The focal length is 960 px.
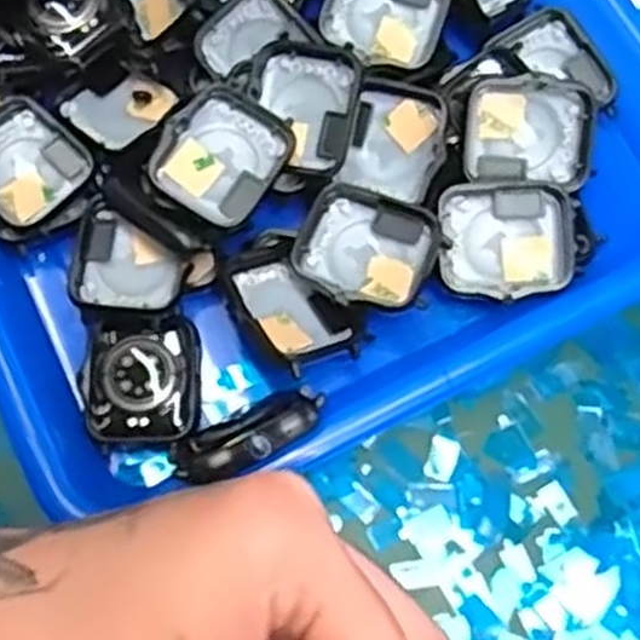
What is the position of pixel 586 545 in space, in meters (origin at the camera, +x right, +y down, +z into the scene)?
(0.083, 0.070, 0.313)

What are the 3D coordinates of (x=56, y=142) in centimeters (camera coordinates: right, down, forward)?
(-9.2, -6.2, 32.8)

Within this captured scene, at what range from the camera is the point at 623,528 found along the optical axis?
0.314 meters

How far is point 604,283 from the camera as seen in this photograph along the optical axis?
311 millimetres

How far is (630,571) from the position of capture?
311 millimetres

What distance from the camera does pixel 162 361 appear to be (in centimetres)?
31.1

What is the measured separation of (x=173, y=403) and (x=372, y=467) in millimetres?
68

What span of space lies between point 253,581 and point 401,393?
11.3cm

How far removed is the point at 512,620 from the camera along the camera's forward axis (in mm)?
306

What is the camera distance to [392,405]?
0.298 metres

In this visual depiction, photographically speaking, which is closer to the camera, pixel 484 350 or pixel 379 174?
pixel 484 350

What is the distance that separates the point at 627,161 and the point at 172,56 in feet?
0.539

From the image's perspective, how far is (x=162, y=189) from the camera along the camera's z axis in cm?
30.8

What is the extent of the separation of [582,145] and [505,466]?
110 millimetres

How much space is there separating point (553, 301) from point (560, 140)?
0.193 ft

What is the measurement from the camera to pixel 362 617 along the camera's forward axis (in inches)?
7.82

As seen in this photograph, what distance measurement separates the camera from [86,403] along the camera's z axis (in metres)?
0.309

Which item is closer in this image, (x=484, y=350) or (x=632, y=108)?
(x=484, y=350)

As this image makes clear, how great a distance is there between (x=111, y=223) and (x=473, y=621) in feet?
0.567

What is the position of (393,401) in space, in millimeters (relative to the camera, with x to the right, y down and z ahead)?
(22, 25, 297)
